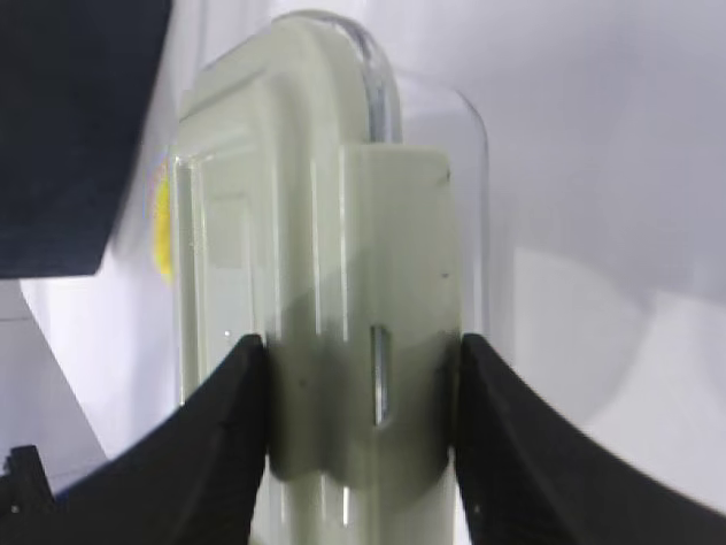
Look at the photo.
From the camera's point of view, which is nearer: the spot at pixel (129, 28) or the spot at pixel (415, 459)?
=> Looks like the spot at pixel (415, 459).
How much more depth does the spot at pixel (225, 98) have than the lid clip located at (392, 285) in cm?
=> About 3 cm.
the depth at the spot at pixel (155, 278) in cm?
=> I'd estimate 41 cm.
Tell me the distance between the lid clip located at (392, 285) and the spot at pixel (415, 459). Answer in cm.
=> Best guess: 3 cm.
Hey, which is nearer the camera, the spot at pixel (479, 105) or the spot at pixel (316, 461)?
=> That's the spot at pixel (316, 461).
